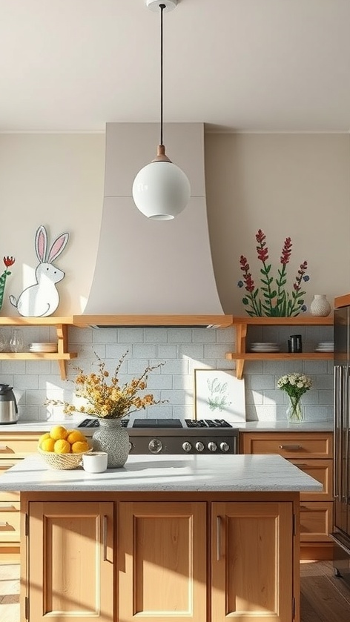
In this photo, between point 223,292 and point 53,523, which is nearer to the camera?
point 53,523

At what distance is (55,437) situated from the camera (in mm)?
3602

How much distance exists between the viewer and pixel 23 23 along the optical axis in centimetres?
381

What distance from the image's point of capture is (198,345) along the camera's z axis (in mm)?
5706

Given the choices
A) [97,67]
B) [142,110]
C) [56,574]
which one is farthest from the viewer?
[142,110]

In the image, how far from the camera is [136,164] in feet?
18.1

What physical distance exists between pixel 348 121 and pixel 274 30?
71.2 inches

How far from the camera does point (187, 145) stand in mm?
5560

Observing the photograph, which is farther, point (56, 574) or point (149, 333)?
point (149, 333)

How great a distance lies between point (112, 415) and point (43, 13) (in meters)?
2.02

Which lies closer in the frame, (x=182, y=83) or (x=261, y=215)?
(x=182, y=83)

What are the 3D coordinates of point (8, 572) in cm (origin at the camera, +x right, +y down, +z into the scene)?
(-111, 175, 489)

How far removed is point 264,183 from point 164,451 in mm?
2232

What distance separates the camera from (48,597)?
345cm

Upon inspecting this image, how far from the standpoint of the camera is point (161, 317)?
17.0ft

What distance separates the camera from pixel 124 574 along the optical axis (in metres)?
3.46

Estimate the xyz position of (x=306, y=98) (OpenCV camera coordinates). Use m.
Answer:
(0.88, -1.41, 5.02)

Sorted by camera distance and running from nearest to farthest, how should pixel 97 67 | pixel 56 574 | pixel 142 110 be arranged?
pixel 56 574 < pixel 97 67 < pixel 142 110

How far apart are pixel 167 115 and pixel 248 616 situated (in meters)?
3.46

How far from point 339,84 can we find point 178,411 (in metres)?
2.58

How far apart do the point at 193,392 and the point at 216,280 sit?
881 mm

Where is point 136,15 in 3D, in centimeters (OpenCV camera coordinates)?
(-19, -147, 374)

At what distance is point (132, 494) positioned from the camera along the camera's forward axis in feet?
11.5
